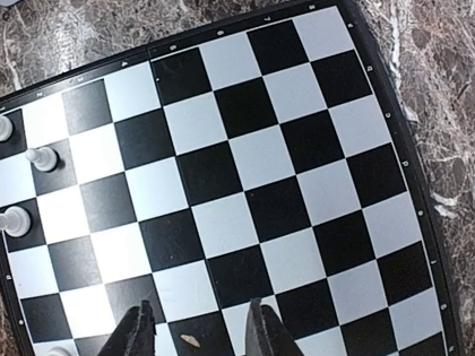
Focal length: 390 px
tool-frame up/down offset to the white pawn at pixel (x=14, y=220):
Down by 2.4 inches
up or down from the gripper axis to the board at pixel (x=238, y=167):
Down
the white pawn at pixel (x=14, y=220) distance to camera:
8.7 inches
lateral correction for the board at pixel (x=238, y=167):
Right by 0.9 inches
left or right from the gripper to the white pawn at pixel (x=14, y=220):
Left
